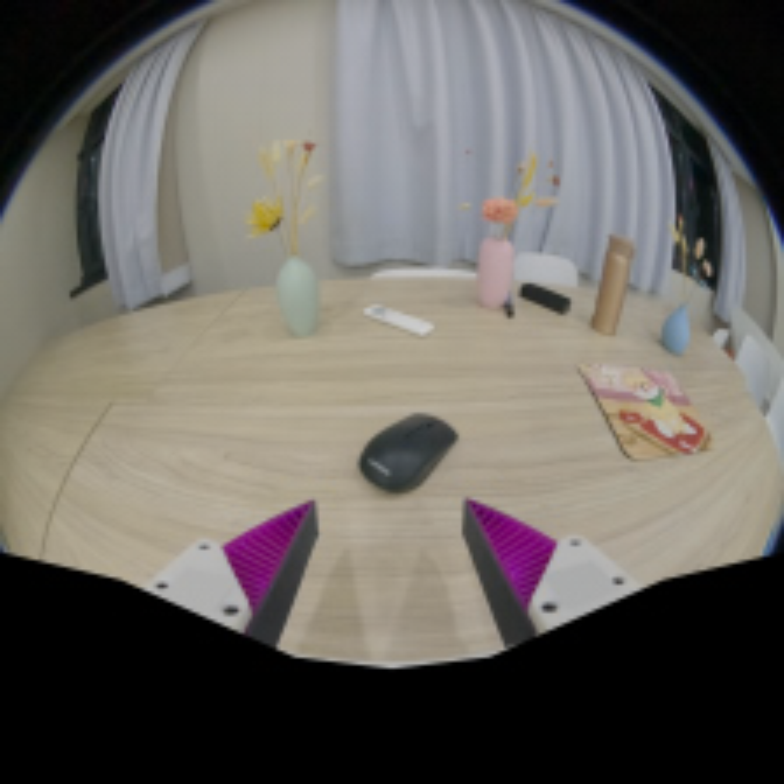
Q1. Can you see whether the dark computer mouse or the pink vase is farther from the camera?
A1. The pink vase.

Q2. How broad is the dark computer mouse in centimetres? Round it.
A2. 6cm.

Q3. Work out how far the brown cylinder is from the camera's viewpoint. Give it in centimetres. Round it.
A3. 42cm.

